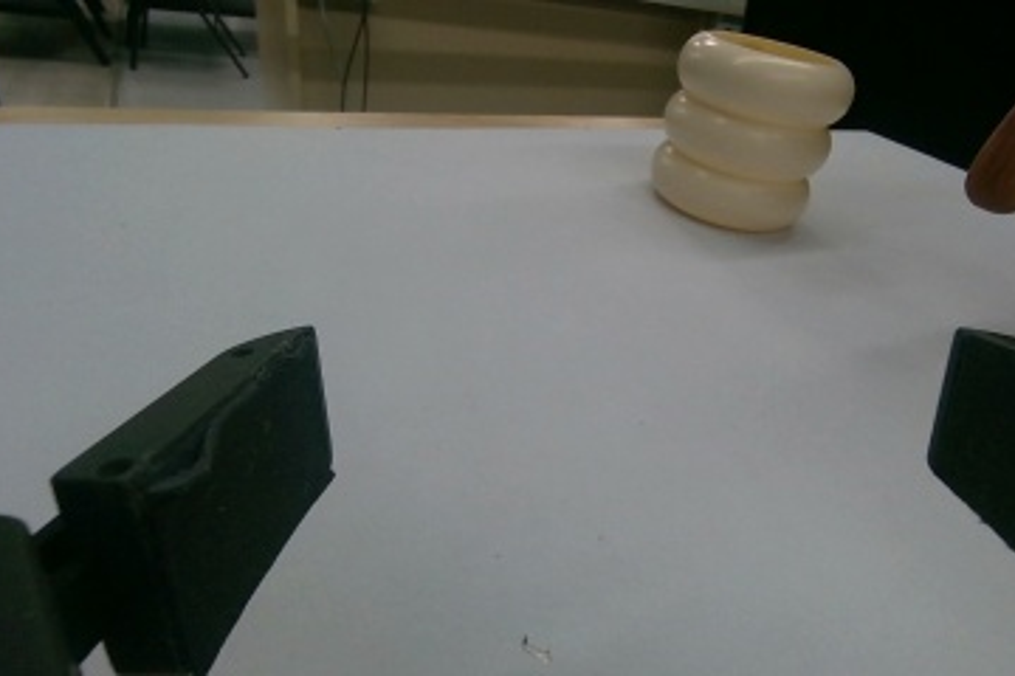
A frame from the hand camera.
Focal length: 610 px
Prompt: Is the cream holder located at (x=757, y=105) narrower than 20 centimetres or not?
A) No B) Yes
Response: B

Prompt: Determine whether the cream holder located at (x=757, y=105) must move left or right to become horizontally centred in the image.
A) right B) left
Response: B

